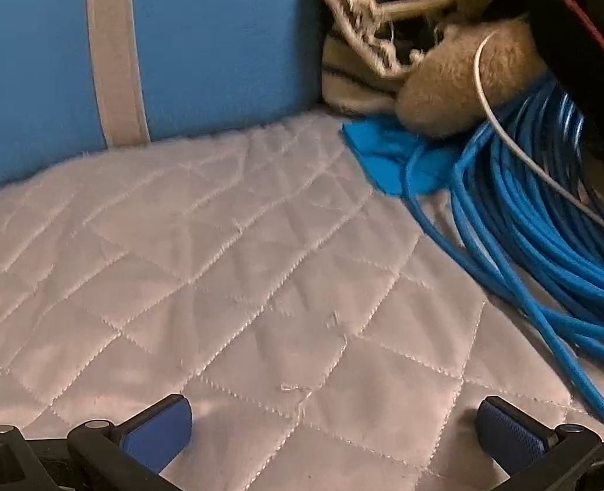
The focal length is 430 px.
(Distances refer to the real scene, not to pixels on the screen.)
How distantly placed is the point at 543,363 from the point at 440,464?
0.06 meters

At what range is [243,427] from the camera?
0.13 m

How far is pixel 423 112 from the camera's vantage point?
0.29 meters

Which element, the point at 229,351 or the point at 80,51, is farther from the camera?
the point at 80,51

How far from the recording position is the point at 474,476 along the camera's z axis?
0.362 feet

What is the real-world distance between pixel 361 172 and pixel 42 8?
0.31 metres

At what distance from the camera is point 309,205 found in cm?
25.2

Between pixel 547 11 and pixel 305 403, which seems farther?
pixel 547 11

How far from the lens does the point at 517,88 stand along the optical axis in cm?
23.7

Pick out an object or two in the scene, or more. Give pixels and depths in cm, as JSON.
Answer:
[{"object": "light blue pillow", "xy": [20, 35], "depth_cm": 29.3}]

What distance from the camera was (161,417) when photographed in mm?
106

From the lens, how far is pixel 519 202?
0.21 m

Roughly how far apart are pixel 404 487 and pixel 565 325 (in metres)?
0.10

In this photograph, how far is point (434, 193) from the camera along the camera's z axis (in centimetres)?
26.0

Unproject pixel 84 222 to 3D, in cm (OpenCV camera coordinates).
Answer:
(-13.1, -1.7, 24.0)

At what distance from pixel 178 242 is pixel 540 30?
0.831ft

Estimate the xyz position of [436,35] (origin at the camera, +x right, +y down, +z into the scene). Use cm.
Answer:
(10.2, -16.9, 30.7)

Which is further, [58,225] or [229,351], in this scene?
[58,225]
